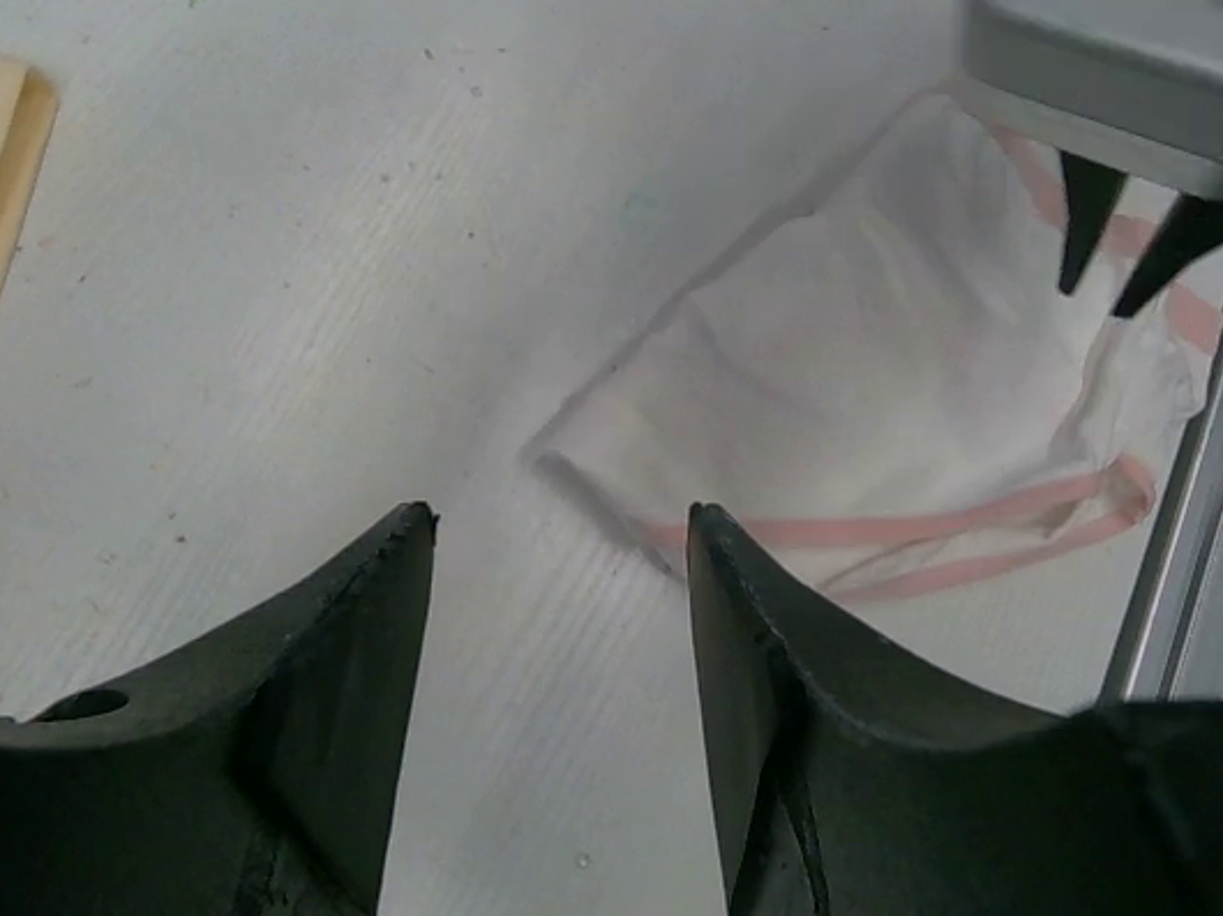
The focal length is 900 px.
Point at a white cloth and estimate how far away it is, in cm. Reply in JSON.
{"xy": [917, 421], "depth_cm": 31.0}
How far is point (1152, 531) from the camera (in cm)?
33.0
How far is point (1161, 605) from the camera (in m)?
0.32
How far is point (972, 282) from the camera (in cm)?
32.7
